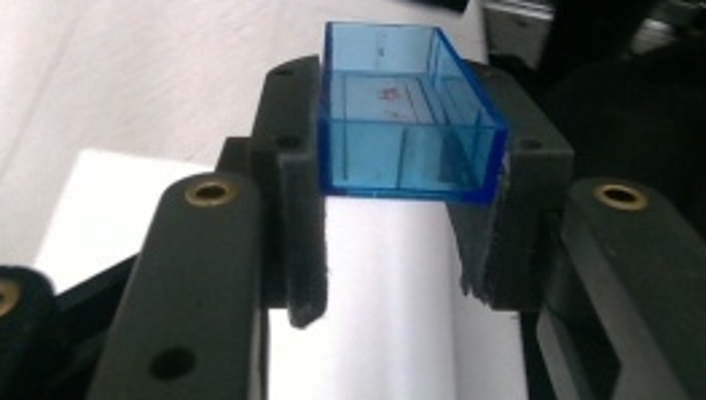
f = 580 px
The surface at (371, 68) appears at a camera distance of 129 mm.
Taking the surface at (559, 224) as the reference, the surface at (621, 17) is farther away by 331 mm.
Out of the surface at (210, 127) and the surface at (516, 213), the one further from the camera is the surface at (210, 127).
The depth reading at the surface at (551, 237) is 88 mm.
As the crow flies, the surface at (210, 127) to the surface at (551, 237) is 181 mm.
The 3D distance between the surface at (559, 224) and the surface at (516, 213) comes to 6 mm.
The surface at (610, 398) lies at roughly 72 mm from the camera.
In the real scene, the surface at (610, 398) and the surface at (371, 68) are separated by 82 mm, point to point.
